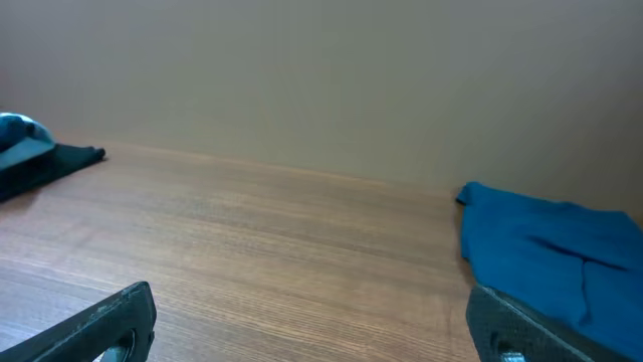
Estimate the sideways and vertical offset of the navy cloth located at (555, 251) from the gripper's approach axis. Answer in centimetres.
29.6 centimetres to the right, then 17.9 centimetres down
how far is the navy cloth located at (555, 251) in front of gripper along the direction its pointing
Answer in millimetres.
262 millimetres
